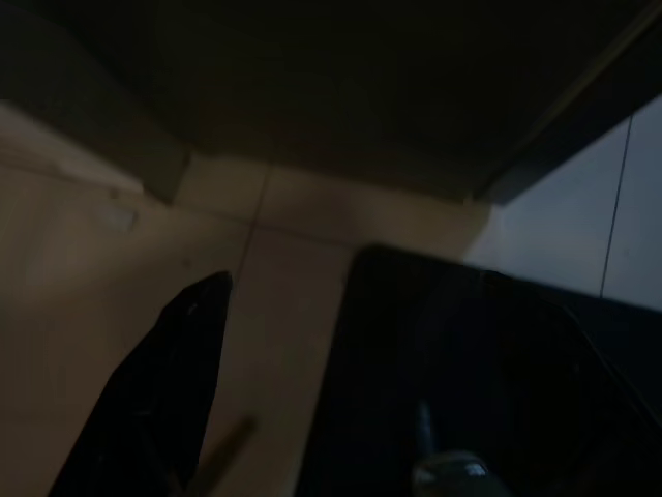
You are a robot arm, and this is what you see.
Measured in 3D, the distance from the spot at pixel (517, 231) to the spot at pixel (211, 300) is six hundred eighty millimetres.
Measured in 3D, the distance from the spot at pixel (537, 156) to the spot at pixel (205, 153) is five hundred eighty-two millimetres.
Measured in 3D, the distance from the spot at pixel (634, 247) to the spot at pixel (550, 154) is three hundred twenty-four millimetres.
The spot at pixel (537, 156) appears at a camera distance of four hundred seventy-nine millimetres.
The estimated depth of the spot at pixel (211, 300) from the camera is ninety-three millimetres.
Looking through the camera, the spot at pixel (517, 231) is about six hundred eighty-three millimetres away.
